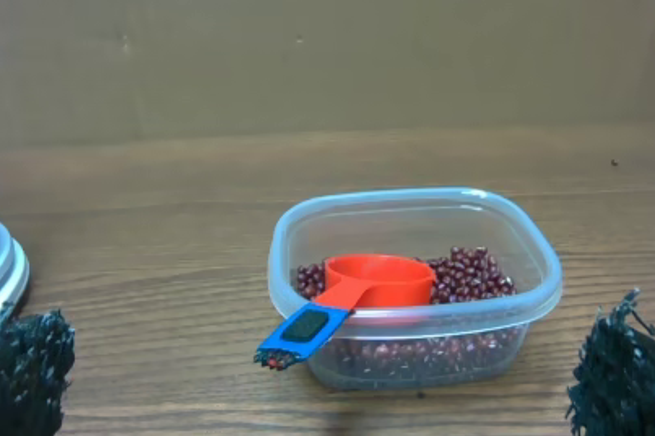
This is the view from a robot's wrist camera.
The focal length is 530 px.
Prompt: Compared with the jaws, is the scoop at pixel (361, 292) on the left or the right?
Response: Right.

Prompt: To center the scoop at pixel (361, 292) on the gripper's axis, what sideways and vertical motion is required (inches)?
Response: Right: 0.6 in and down: 4.2 in.

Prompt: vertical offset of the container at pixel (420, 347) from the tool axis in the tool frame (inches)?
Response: Down: 5.5 in.

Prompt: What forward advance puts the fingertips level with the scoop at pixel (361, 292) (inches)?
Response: 5.7 in.

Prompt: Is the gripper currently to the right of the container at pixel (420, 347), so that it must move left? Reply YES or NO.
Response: NO.

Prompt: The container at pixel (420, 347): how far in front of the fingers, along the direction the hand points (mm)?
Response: 139 mm.

